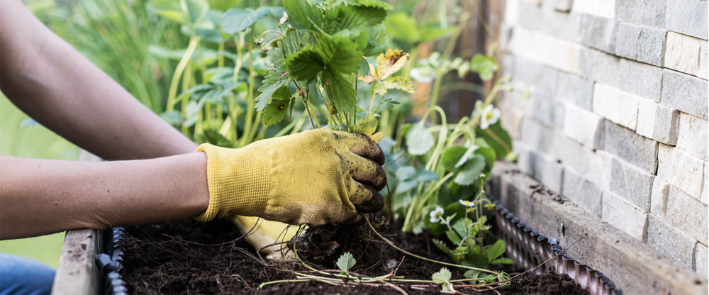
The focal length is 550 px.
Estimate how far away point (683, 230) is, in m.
0.57
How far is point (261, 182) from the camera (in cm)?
59.2
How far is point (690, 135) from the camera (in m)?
0.56
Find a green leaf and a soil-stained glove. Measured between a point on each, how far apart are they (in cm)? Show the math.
Green leaf: at (324, 58), depth ≈ 52.4 cm
Soil-stained glove: at (297, 179), depth ≈ 59.6 cm
Difference in the image plane ≈ 12.3 cm
Depth difference = 59.6 - 52.4 = 7.2 cm
Total distance = √(difference in the image plane² + depth difference²) = √(12.3² + 7.2²) = 14.3 cm
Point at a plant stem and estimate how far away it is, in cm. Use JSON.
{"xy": [422, 257], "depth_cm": 65.8}
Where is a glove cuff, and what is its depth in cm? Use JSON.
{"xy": [235, 181], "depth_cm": 58.5}
